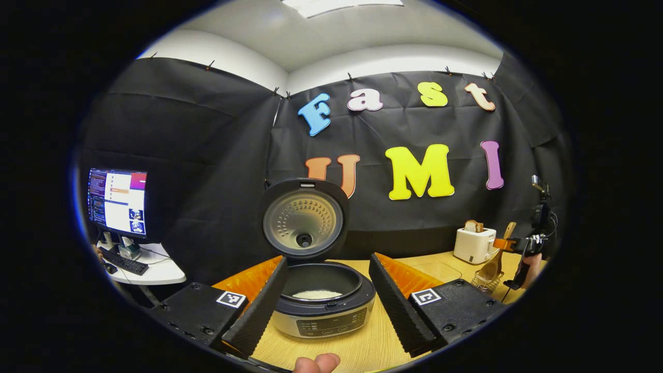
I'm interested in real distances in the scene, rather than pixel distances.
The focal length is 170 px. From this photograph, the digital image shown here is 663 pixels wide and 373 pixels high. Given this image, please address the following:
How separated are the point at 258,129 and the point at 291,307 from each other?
1088 millimetres

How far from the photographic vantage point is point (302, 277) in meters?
0.343

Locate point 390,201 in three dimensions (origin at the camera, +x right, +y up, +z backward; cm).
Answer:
(28.5, -7.1, -73.0)

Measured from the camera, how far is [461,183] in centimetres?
58.6

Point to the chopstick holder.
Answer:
[487,282]

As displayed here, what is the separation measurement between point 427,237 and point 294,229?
0.624 meters

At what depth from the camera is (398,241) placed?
2.282 ft

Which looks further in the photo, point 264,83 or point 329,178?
point 264,83

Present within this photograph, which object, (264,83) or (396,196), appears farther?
(264,83)

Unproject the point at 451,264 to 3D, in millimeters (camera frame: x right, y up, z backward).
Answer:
(500, -357, -471)

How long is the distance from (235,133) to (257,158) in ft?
0.760

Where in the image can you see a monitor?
(117, 201)

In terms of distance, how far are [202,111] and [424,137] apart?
1.184 m

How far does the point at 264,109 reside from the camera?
0.981m

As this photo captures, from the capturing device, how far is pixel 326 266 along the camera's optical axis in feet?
1.196

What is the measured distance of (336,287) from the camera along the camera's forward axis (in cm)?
34.0

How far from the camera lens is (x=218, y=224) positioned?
0.713 meters

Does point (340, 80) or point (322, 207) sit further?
point (340, 80)

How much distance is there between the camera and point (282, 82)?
1557 millimetres
